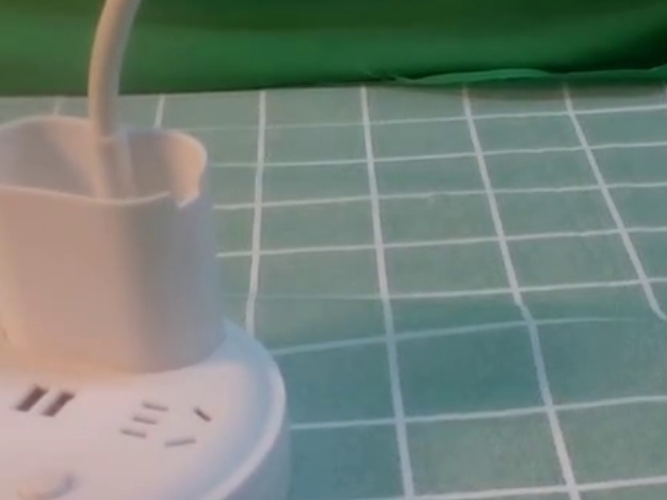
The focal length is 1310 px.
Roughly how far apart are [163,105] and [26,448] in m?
0.30

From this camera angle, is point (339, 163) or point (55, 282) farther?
point (339, 163)

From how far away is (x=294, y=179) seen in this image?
0.56m

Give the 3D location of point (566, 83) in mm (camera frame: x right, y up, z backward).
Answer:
(110, 79, -626)

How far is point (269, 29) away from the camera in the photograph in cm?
63.4

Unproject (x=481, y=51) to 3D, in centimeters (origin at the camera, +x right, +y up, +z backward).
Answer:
(7.1, 9.4, -63.1)

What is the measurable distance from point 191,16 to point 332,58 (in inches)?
2.68

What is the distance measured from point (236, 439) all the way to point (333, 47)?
1.031ft

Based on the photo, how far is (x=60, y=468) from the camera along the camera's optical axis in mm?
345

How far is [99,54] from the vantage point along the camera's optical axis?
37.1cm

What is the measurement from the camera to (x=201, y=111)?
61.8 centimetres

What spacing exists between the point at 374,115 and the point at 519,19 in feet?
0.28

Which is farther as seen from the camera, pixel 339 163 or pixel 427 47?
pixel 427 47

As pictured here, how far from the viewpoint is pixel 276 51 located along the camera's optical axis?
0.63 m

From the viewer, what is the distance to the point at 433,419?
0.41 metres

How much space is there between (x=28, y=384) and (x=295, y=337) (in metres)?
0.10

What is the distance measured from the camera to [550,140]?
22.76 inches

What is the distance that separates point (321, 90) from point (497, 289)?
197 mm

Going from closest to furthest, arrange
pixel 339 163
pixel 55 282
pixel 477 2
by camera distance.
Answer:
1. pixel 55 282
2. pixel 339 163
3. pixel 477 2

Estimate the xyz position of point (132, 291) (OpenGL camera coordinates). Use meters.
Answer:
(-0.056, -0.012, -0.372)

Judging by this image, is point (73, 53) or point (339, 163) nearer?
point (339, 163)

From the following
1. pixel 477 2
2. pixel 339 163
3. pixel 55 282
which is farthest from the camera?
pixel 477 2

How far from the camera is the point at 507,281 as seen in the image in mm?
476
